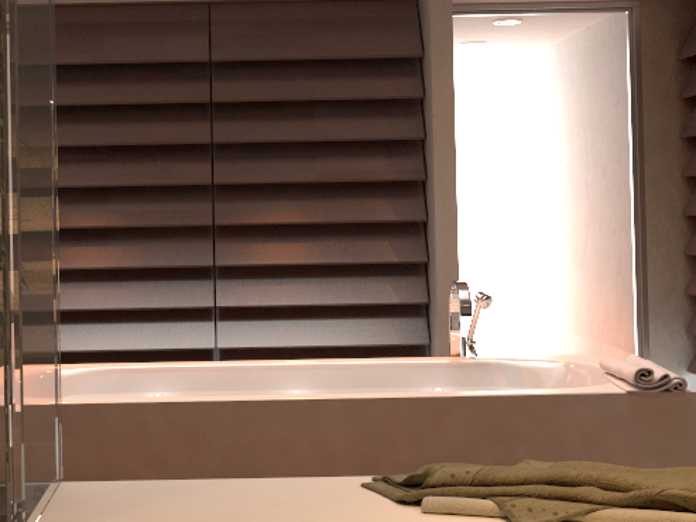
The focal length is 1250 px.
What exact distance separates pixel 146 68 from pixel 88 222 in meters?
0.77

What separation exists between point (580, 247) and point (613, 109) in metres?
0.69

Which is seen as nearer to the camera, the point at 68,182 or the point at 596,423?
the point at 596,423

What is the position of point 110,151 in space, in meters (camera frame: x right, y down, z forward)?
(-1.10, -0.51, 5.74)

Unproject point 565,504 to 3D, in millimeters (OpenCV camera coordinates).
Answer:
(264, 297, 1596)

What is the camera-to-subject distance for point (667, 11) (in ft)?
20.4

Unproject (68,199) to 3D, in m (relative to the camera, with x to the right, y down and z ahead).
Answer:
(-1.29, -0.28, 5.71)

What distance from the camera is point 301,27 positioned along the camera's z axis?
229 inches

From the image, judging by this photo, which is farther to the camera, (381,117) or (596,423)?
(381,117)

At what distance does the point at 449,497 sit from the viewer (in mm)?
1638

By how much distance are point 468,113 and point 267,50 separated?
3.55 feet

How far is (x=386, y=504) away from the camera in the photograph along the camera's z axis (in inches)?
66.3

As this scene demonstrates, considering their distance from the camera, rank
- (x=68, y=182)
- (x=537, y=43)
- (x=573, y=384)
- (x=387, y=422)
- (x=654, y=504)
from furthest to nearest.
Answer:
(x=537, y=43)
(x=68, y=182)
(x=573, y=384)
(x=387, y=422)
(x=654, y=504)

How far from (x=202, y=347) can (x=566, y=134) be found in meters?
2.07

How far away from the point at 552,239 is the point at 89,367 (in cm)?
287

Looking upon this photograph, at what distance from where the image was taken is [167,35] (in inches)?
225

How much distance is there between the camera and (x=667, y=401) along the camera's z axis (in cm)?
346

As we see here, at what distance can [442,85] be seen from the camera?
221 inches

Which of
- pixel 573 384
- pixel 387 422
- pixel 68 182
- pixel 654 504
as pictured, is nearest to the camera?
pixel 654 504

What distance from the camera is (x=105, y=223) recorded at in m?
5.66

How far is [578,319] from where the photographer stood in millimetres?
6272

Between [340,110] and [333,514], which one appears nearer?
[333,514]

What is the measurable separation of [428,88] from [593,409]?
8.44 ft
